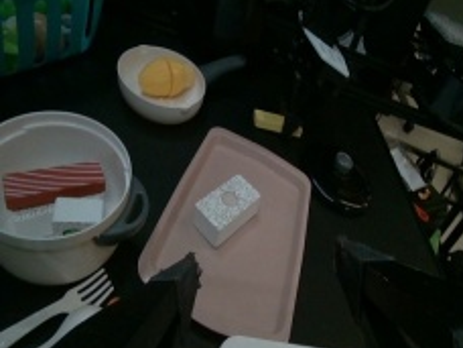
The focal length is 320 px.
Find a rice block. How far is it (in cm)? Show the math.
Location: (224, 208)
Edge pixels: (199, 231), (251, 186)
Size in pixels = sqrt((251 - 199)^2 + (231 - 186)^2) = 69 px
Physical size ≈ 7.1 cm
Distance = focal length * physical size / size in pixels = 320 * 7.1 / 69 = 32.9 cm
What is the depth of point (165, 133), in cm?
40.0
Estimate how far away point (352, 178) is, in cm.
46.6
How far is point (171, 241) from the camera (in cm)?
31.5
